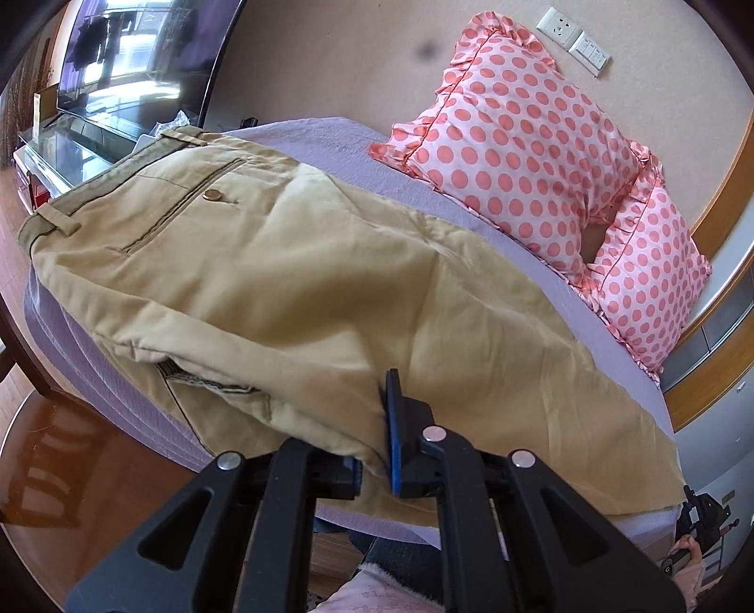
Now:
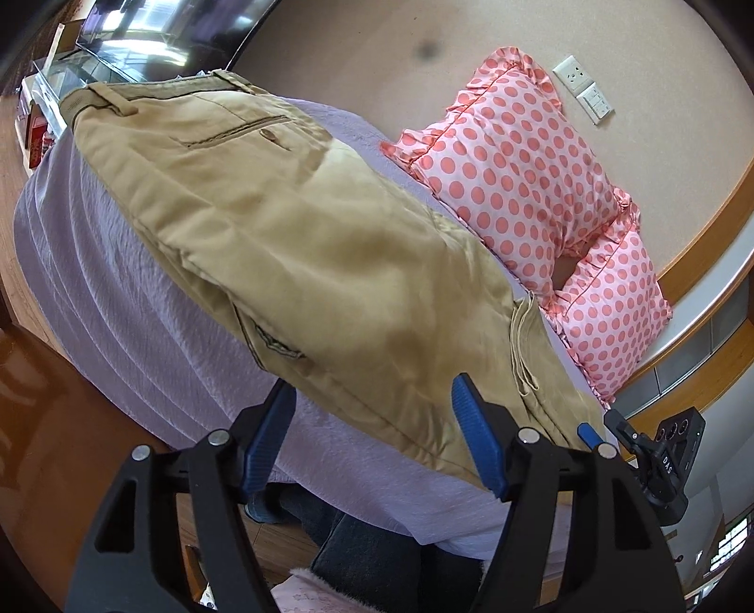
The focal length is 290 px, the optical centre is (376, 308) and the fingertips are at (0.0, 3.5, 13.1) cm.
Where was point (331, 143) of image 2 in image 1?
[296, 170]
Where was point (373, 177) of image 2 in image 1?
[339, 200]
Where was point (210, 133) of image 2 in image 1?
[150, 223]
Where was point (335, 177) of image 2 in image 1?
[289, 218]
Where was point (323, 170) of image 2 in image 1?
[276, 213]
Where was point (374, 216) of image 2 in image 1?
[330, 258]
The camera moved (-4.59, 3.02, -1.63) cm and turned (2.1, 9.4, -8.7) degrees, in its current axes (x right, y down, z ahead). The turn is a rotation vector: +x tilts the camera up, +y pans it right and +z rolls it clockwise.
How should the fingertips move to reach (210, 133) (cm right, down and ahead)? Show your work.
Same point in image 1: (150, 223)
Lens distortion: too large to triangulate
Estimated depth ≈ 11.4 cm
Right of the camera ≈ -8.8 cm
Down from the camera ≈ -9.2 cm
From the fingertips = (right, down, depth) - fingertips = (-8.8, -9.2, 11.4) - (0.0, 3.5, 13.1) = (-8.8, -12.7, -1.7) cm
Is that point where the fingertips would close? no
